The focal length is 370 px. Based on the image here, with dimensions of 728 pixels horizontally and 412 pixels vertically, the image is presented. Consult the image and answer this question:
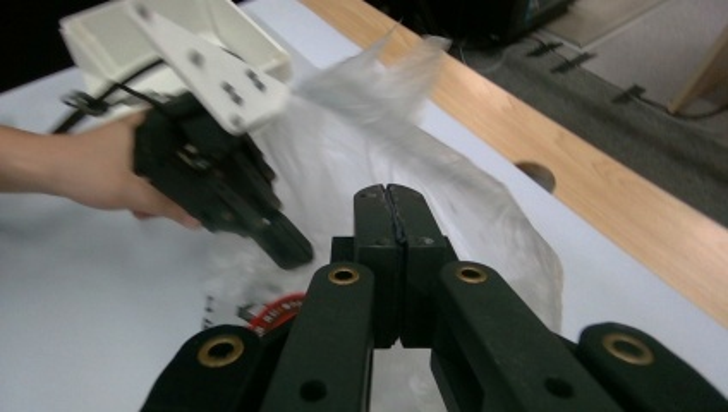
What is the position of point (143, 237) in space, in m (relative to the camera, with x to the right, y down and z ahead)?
(-0.217, 0.032, 0.366)

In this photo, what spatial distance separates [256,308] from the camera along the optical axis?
0.282 m

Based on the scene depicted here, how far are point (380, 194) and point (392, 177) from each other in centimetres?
26.3

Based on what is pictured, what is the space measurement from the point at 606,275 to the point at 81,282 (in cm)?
45.5

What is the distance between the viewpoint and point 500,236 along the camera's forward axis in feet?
1.047

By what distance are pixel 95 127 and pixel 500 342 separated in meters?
0.300

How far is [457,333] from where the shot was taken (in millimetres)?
66

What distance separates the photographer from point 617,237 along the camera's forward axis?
1.075ft

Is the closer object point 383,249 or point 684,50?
point 383,249

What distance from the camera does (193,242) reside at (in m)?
0.356

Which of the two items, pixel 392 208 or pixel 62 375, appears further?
pixel 62 375

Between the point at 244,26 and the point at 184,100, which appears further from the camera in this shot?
the point at 244,26

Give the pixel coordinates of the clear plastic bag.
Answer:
(447, 198)

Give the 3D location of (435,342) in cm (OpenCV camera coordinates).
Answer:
(1.5, 2.9, 7.9)

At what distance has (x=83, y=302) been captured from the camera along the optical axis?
1.081ft

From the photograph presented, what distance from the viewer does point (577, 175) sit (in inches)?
14.69

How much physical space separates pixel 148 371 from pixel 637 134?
1533mm

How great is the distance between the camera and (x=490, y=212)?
335 millimetres
